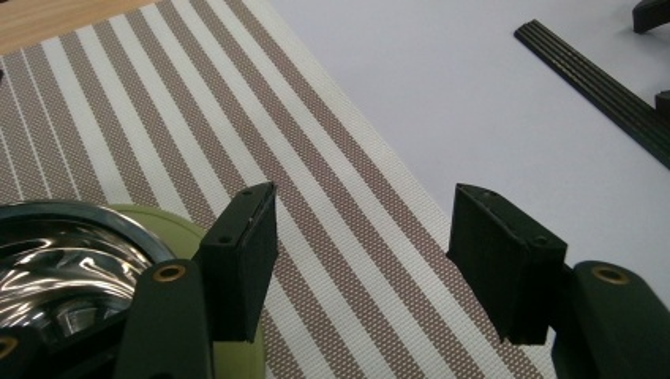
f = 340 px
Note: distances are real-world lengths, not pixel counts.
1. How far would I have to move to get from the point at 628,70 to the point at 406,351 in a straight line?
248 millimeters
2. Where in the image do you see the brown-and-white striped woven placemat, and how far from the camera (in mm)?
239,128, 207 millimeters
